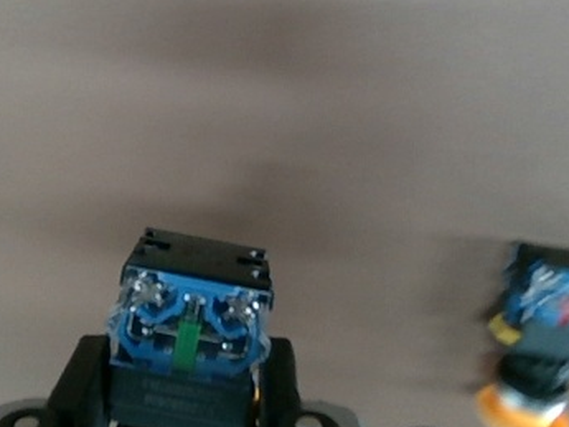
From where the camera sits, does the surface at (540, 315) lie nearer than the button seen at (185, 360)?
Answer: no
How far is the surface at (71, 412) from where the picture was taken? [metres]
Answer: 0.125
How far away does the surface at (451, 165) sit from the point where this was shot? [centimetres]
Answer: 28.1
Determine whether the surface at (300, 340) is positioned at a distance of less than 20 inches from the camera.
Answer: yes
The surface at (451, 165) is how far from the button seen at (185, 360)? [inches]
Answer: 6.9
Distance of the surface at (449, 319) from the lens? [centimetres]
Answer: 30.9
